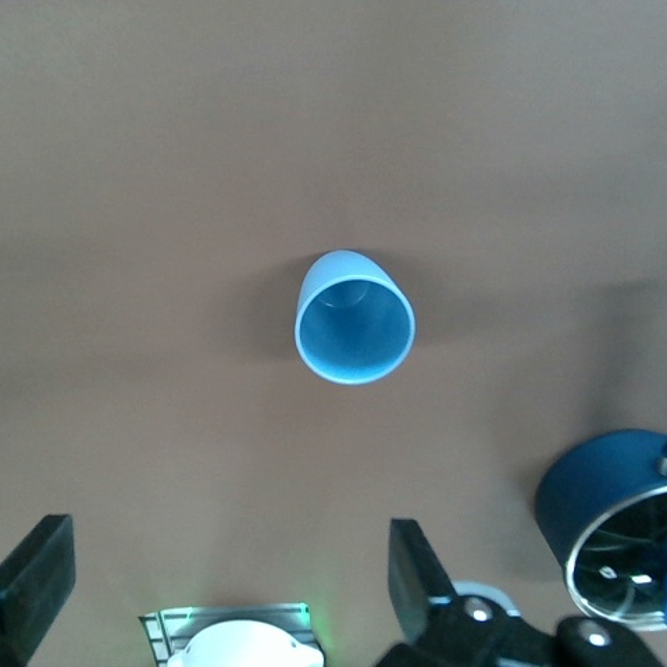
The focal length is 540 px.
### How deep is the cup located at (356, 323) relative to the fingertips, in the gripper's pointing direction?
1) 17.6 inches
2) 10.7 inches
2

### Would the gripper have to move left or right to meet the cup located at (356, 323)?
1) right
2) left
1

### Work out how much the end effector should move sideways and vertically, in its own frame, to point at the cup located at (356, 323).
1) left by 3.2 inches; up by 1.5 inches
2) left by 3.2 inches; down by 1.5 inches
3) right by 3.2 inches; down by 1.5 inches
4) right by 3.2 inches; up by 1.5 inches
4

